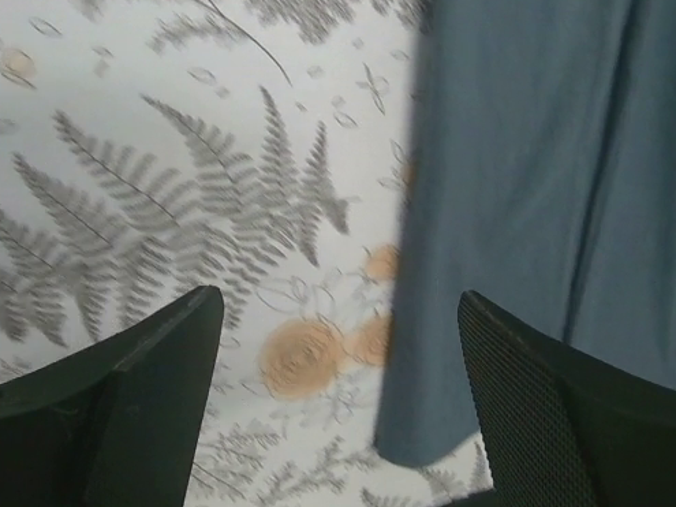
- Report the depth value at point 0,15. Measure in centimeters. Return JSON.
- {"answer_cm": 16.4}
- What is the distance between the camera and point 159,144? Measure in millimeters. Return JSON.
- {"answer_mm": 194}
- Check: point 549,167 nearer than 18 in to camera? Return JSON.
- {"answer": true}
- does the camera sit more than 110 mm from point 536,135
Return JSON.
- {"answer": true}
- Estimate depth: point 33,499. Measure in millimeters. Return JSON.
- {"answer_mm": 63}
